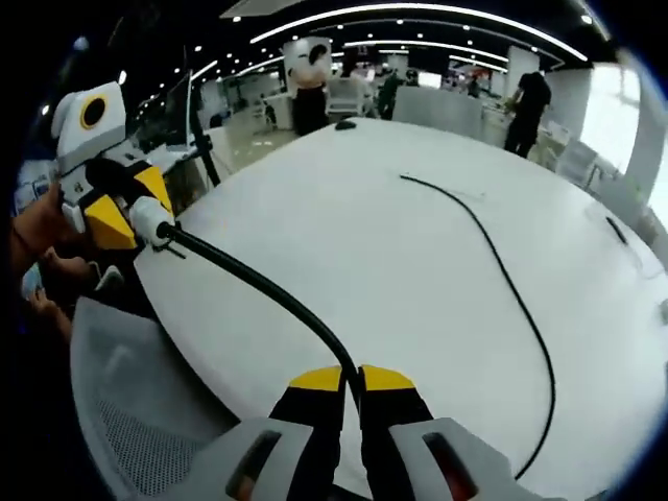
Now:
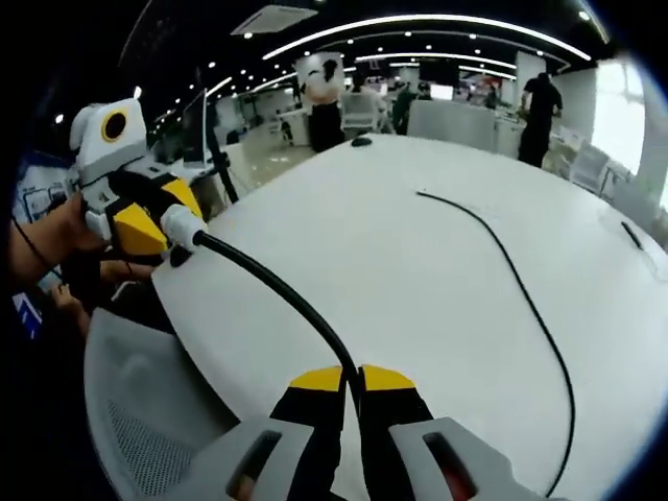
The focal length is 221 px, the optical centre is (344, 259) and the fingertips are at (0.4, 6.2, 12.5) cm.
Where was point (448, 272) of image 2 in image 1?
[433, 259]
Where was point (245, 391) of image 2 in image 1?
[238, 389]
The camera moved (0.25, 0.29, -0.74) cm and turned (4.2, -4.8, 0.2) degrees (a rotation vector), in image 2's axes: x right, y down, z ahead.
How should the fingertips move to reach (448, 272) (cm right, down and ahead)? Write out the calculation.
Match in image 1: (433, 259)
Lens distortion: small
Without the rotation = (433, 259) rotated by (-4.2, 4.8, -0.2) degrees = (456, 275)
Shift in x = 456 - 448 = 8 px, too small to triangulate
Estimated depth ≈ 32.1 cm
Right of the camera ≈ 16.4 cm
Down from the camera ≈ 2.1 cm
Offset = (right, down, depth) - fingertips = (16.4, 2.1, 32.1) - (0.4, 6.2, 12.5) = (16.0, -4.1, 19.6) cm
If I closed now, would that point be between the fingertips? no
